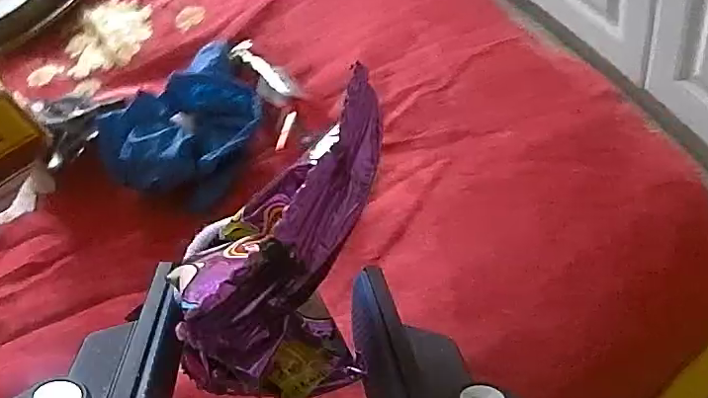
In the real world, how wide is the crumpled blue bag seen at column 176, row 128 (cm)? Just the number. 6.9
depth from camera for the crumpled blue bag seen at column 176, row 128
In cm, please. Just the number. 23.9
